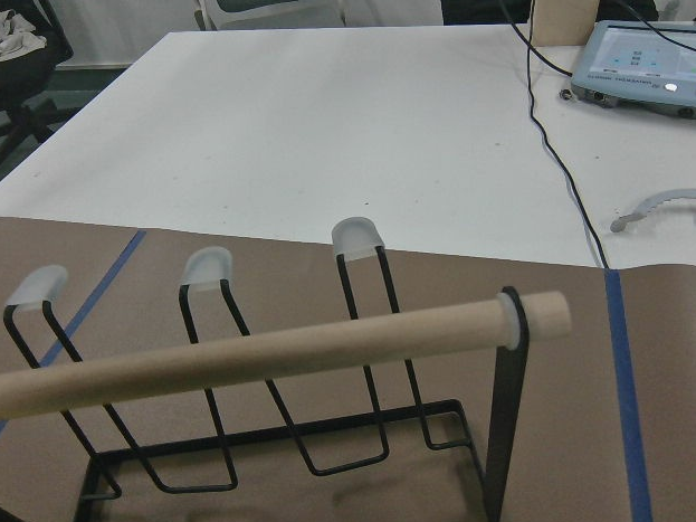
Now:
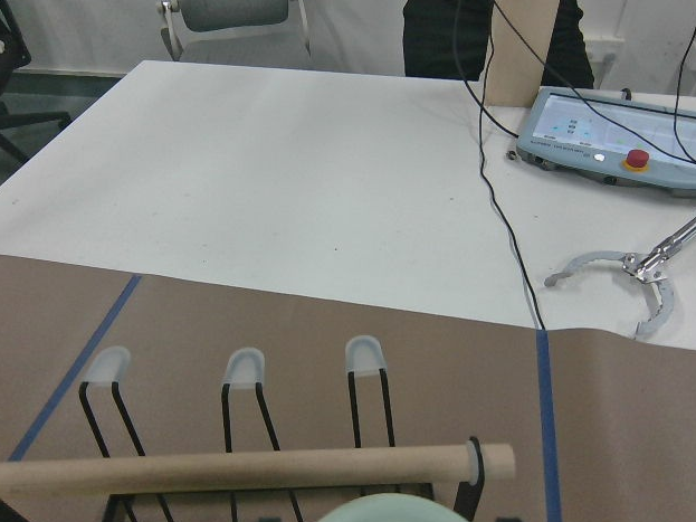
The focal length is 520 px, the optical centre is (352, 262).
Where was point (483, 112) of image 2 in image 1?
[531, 51]
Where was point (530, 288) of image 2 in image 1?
[593, 234]
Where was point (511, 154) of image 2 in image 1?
[565, 94]
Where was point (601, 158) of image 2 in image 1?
[673, 87]
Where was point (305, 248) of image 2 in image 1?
[333, 204]
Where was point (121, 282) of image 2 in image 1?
[125, 237]
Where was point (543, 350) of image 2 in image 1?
[614, 289]
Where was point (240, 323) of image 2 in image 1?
[252, 274]
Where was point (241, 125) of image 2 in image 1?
[267, 86]
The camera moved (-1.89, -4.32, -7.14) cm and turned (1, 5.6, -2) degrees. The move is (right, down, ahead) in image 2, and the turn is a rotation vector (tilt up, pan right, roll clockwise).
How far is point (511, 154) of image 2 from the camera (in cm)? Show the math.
In image 1: (565, 94)
Lens distortion: small
With the camera's turn undone = (565, 94) rotated by (-1, -5.6, 2) degrees = (512, 116)
Shift in y = 116 - 154 = -38 px
Pixels from centre = 116 - 262 = -146 px
Depth = (focal length × move down - pixels from centre × move ahead) / shift = (520 × (-4.32) - (-146) × (-7.14)) / (-38) = (-2246.4 - 1042.44) / (-38) = -3288.84 / (-38) = 86.5 cm
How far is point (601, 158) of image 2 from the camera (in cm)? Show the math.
In image 1: (673, 87)
Lens distortion: small
With the camera's turn undone = (673, 87) rotated by (-1, -5.6, 2) degrees = (610, 116)
Shift in y = 116 - 158 = -42 px
Pixels from centre = 116 - 262 = -146 px
Depth = (focal length × move down - pixels from centre × move ahead) / shift = (520 × (-4.32) - (-146) × (-7.14)) / (-42) = (-2246.4 - 1042.44) / (-42) = -3288.84 / (-42) = 78.3 cm
